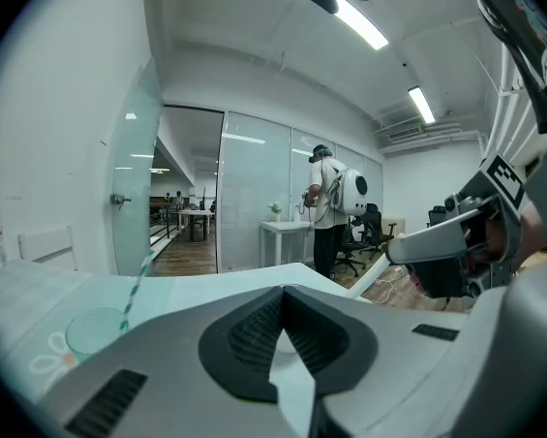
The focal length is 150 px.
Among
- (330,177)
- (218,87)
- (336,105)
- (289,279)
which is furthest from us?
(336,105)

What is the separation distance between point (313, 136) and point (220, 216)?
2080 millimetres

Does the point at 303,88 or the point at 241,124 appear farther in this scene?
the point at 303,88

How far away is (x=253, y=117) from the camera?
187.1 centimetres

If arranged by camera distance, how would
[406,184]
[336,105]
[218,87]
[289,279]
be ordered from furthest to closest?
[406,184] → [336,105] → [218,87] → [289,279]

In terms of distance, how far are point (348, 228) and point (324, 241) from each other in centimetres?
126.2

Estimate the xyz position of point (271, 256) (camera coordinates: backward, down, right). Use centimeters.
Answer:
(-208.8, 54.1, -3.0)

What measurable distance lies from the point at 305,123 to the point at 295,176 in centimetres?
104.6

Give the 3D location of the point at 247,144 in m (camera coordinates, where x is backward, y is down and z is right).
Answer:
(-1.879, -1.025, -0.370)

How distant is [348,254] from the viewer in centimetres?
218.2

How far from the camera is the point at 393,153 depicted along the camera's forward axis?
11.047ft

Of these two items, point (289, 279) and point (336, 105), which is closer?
point (289, 279)

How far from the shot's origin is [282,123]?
205.4cm

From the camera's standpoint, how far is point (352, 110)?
2.79m

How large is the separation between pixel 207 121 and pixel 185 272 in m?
2.29

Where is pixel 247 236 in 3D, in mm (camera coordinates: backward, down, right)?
(-1997, 247, -360)

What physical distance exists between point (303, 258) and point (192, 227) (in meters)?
2.72

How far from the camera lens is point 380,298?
125.5 centimetres

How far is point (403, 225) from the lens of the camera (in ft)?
10.35

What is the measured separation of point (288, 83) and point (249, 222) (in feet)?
8.31

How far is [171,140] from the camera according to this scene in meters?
2.25

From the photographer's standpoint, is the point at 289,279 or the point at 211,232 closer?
the point at 289,279

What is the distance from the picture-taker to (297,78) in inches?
81.12
